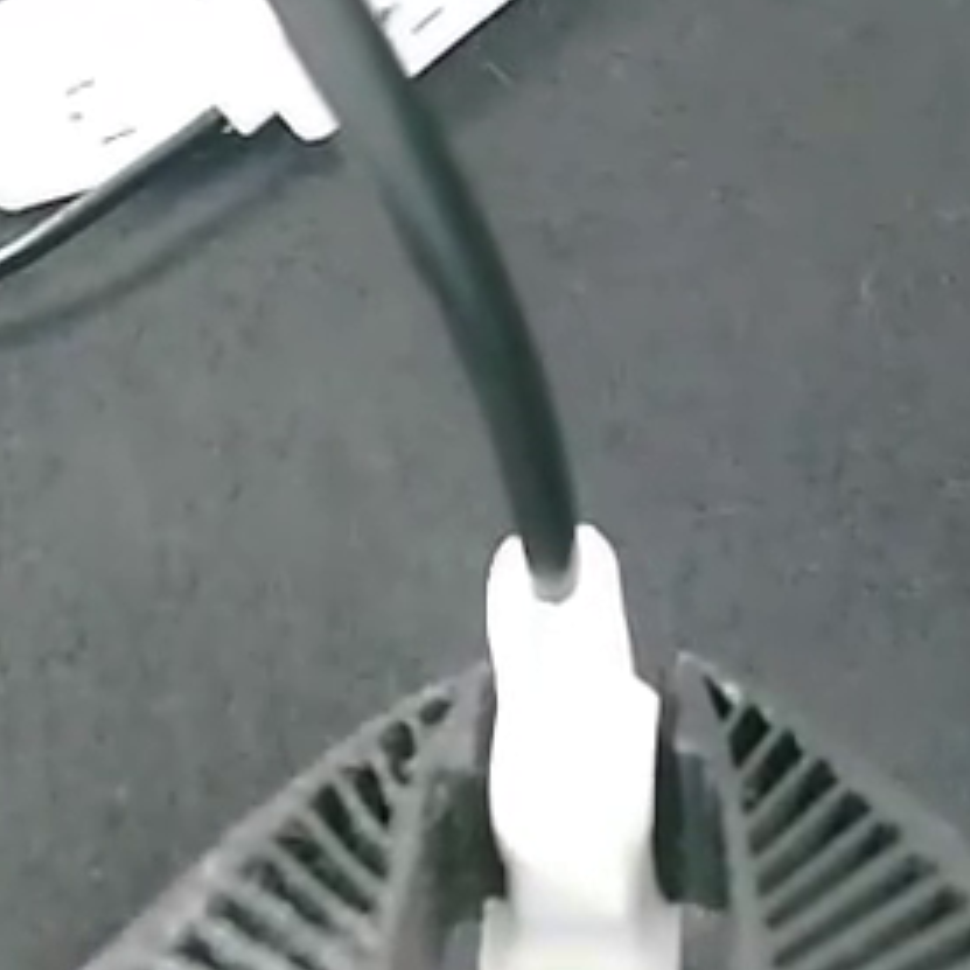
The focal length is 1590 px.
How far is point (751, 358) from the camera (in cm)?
24.1
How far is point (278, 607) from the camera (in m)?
0.245
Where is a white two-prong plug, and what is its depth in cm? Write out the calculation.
Position in the image: (572, 824)
Opposite edges: (488, 780), (653, 780)
Span in pixels = 653 - 488 = 165 px
True span ≈ 1.3 cm
Depth = focal length · true span / span in pixels = 1590 · 1.3 / 165 = 12.5 cm
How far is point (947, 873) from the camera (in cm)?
10.2
